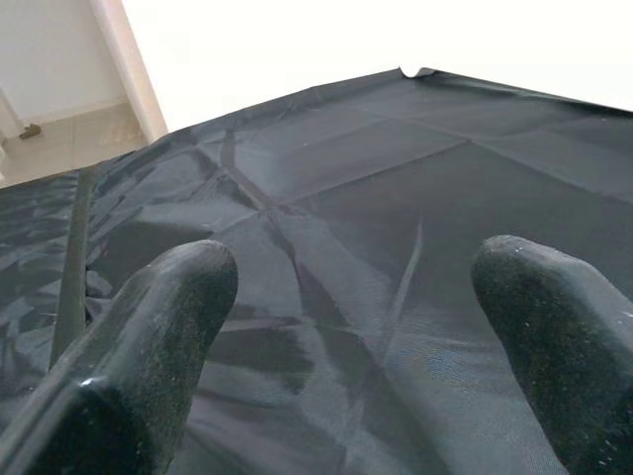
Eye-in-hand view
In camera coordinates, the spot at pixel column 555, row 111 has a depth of 45 cm.
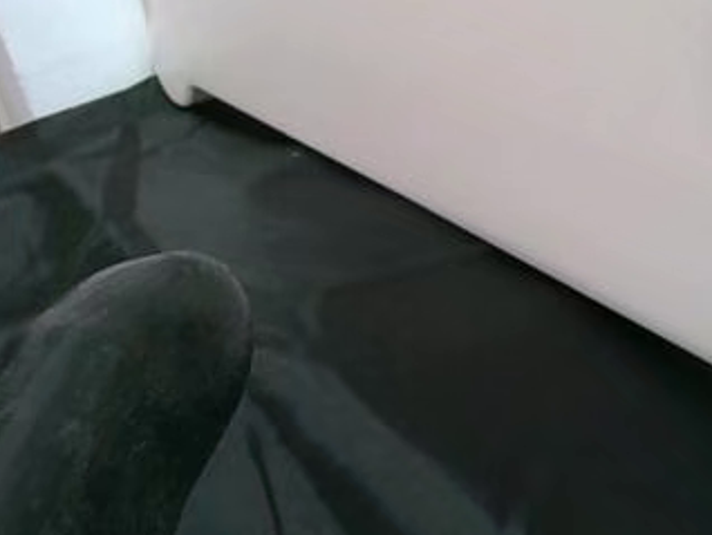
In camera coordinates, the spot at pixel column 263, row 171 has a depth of 44 cm.
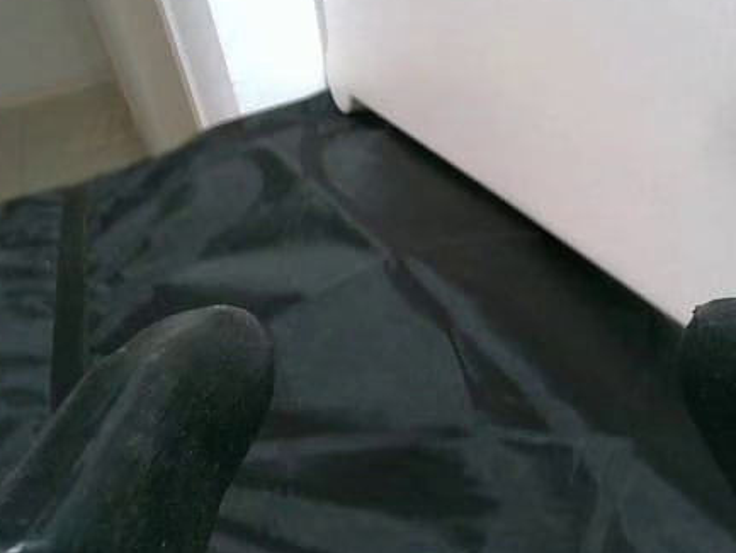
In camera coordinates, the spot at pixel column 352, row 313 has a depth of 30 cm.
